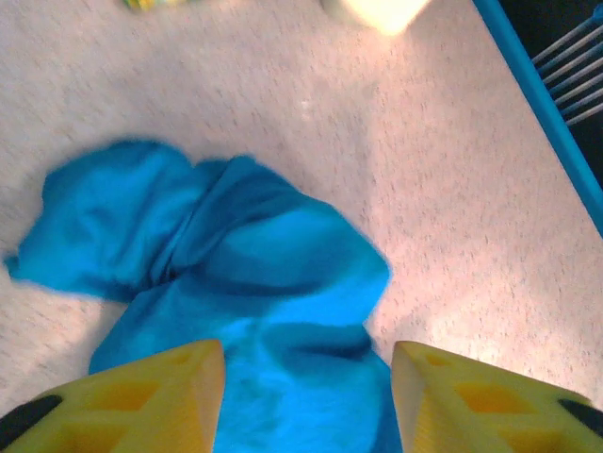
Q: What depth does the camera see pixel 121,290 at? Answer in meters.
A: About 0.248 m from the camera.
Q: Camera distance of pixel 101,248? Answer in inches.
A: Approximately 9.3 in.
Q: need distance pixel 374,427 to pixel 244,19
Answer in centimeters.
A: About 38.8 cm apart.
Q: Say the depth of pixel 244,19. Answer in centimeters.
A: Depth: 37.1 cm.
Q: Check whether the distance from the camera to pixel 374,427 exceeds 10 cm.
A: Yes.
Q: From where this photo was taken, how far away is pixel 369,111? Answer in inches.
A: It's roughly 15.7 in from the lens.
